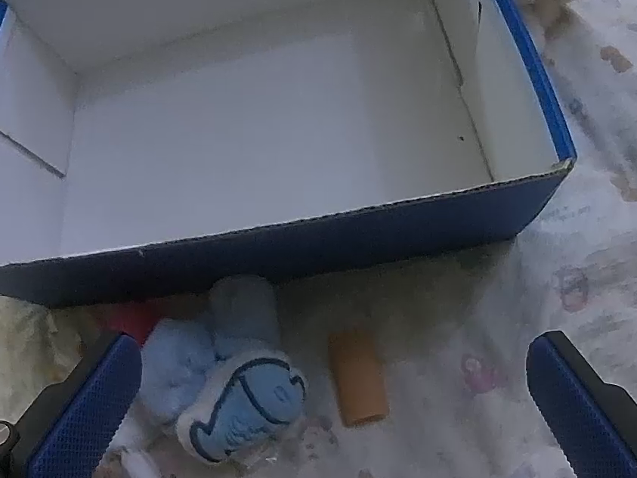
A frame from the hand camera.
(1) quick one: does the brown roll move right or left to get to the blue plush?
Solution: left
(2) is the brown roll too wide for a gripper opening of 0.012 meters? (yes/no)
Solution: yes
